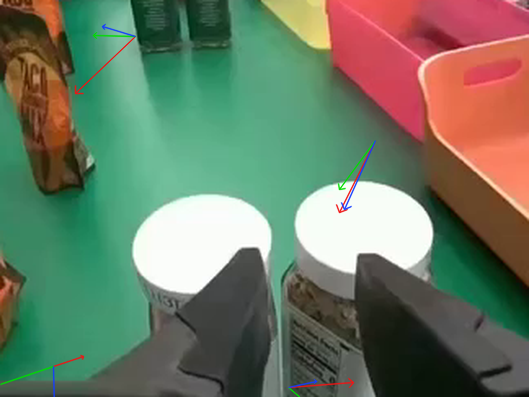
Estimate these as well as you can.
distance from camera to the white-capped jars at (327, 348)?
I'd estimate 0.187 metres.

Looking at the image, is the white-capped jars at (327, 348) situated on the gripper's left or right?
Right!

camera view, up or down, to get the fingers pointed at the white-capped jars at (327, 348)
The gripper should go down.

